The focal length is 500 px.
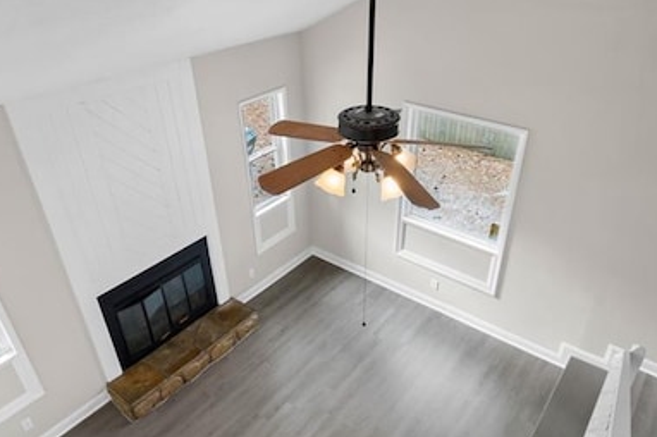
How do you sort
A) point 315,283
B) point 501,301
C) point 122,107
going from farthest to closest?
point 315,283
point 501,301
point 122,107

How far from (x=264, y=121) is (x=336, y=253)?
2.02 metres

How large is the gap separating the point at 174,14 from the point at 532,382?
455cm

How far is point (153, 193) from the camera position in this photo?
15.4ft

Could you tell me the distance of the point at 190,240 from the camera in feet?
17.0

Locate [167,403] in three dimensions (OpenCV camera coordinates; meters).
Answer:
(-1.56, 1.81, 4.83)

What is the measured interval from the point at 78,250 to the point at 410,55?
11.3ft

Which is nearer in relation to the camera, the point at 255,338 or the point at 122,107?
the point at 122,107

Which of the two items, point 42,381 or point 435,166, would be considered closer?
point 42,381

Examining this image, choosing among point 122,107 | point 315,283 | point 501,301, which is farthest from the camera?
point 315,283

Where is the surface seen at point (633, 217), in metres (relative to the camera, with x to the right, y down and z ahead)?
(2.62, 0.00, 4.19)

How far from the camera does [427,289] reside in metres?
5.89

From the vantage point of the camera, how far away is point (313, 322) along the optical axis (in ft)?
18.9

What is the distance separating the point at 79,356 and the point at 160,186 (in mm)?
1698

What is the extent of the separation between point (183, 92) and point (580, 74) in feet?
11.1

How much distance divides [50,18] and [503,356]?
489cm

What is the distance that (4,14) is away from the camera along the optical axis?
2.03m

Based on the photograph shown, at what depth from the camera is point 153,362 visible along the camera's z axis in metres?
4.98

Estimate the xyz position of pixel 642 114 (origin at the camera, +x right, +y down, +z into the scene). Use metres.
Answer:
(2.46, -0.81, 3.87)

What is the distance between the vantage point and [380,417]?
464 cm

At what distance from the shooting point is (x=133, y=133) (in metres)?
4.37

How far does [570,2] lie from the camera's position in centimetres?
388
